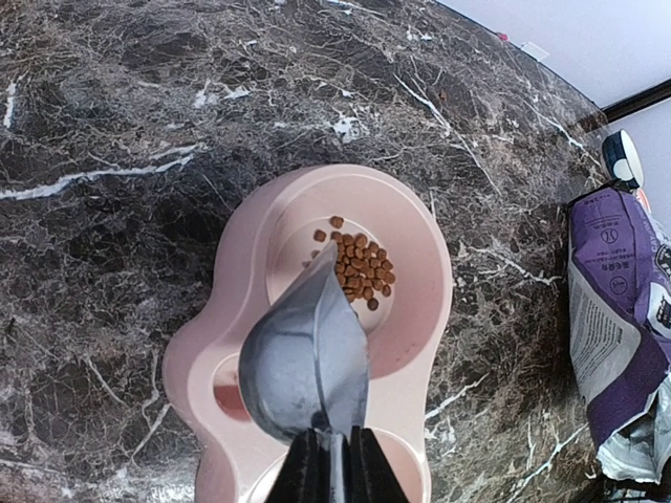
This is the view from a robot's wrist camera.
**Depth reading at the surface at (x=469, y=168) (m)?**
0.339 m

**What's the distance from my viewpoint to the surface at (x=516, y=343) (m)?**
0.329 m

**Straight-line distance, the surface at (x=469, y=168) to the surface at (x=582, y=210) (m)?**
0.193 m

